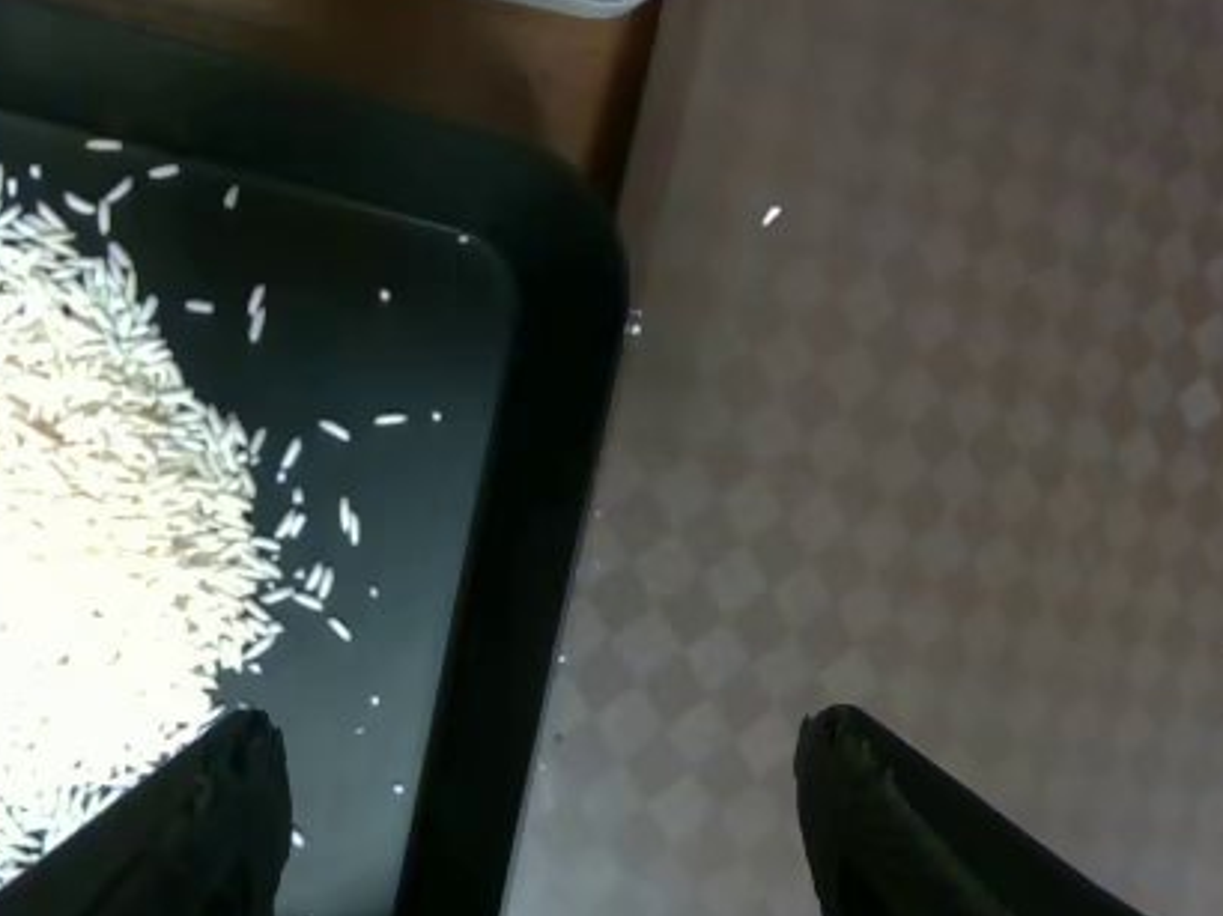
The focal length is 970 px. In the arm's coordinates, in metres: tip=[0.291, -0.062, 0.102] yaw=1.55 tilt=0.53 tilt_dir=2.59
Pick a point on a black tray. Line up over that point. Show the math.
Black tray: pixel (398, 204)
Going straight down, the gripper lands at: (377, 576)
Offset right in the image ≈ 0.002 m
Offset up in the image ≈ 0.076 m
Image right, in the arm's axes = (cos(yaw), sin(yaw)) = (cos(1.55), sin(1.55)) = (0.021, 1.000)
Image up, in the arm's axes = (-sin(yaw), cos(yaw)) = (-1.000, 0.021)
Move = offset right · image right + offset up · image up = 0.002 · (0.021, 1.000) + 0.076 · (-1.000, 0.021) = (-0.076, 0.004) m
Goal = tip + move = (0.291, -0.062) + (-0.076, 0.004) = (0.215, -0.058) m
Length of the move = √((-0.076)² + 0.004²) = 0.076 m
Lined up already (within 0.02 m)? 0.076 ≥ 0.02, so no
